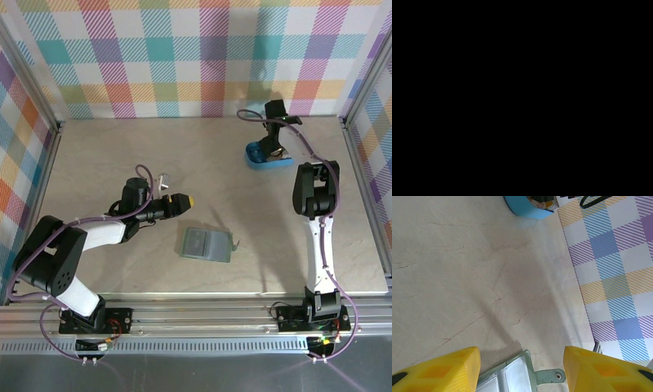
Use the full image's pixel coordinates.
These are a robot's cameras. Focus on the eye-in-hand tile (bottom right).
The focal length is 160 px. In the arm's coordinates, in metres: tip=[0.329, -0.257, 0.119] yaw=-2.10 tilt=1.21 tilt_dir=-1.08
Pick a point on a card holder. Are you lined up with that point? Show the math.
Card holder: at (510, 377)
Going straight down, the gripper lands at: (432, 362)
Offset right in the picture ≈ 0.103 m
Offset up in the picture ≈ -0.013 m
Picture right, in the arm's axes = (cos(yaw), sin(yaw)) = (cos(-2.10), sin(-2.10)) = (-0.505, -0.863)
Picture up, in the arm's axes = (-sin(yaw), cos(yaw)) = (0.863, -0.505)
Move = offset right × picture right + offset up × picture up = 0.103 × (-0.505, -0.863) + (-0.013) × (0.863, -0.505) = (-0.063, -0.082) m
Goal = tip + move = (0.329, -0.257) + (-0.063, -0.082) = (0.266, -0.339) m
Length of the move = √((-0.063)² + (-0.082)²) = 0.103 m
Lined up (within 0.02 m)? 0.103 ≥ 0.02, so no
